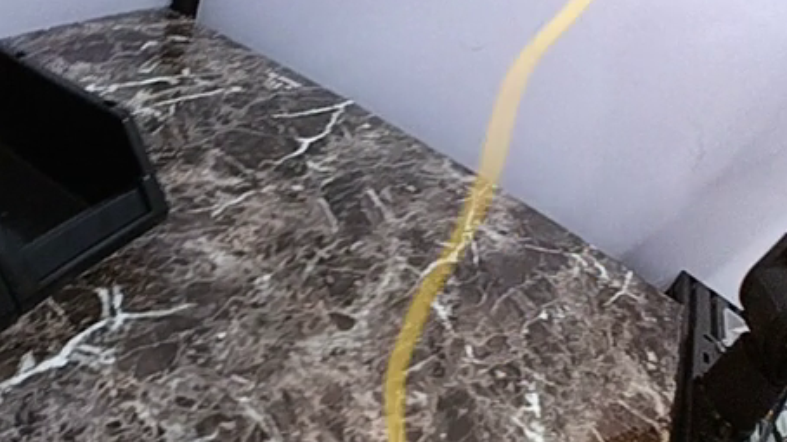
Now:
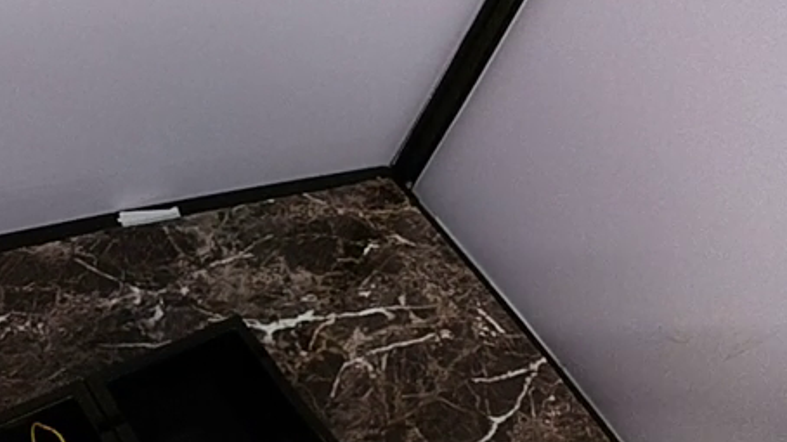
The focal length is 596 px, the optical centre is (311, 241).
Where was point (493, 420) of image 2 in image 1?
[302, 140]
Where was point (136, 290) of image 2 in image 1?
out of view
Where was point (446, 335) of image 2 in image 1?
[237, 89]
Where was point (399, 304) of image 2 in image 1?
[183, 74]
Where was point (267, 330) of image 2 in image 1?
hidden
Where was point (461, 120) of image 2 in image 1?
out of view
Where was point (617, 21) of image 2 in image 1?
out of view
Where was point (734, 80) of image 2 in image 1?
out of view
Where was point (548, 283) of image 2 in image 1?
[339, 50]
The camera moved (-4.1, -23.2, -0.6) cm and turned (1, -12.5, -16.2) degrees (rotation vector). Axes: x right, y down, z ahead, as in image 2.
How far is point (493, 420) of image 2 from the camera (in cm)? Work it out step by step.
In image 1: (302, 140)
Lens distortion: too large to triangulate
Depth by eye ≈ 52.5 cm
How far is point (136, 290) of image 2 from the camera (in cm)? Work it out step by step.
In image 1: out of view, so can't triangulate
Depth by eye ≈ 48.9 cm
